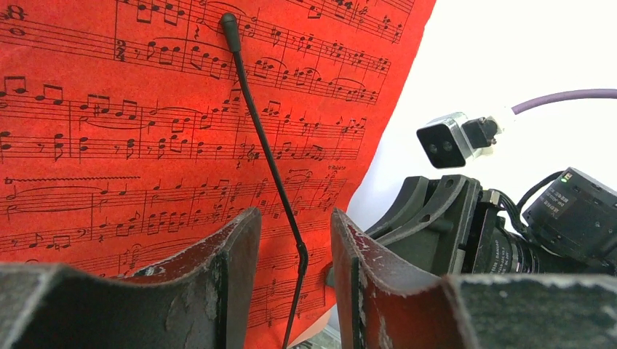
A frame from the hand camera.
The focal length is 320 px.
[request] how far left or right do the fingers have to go to be in line with the red sheet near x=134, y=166
(in cm) Round it. Answer in JSON. Positive means right.
[reply] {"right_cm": -6}
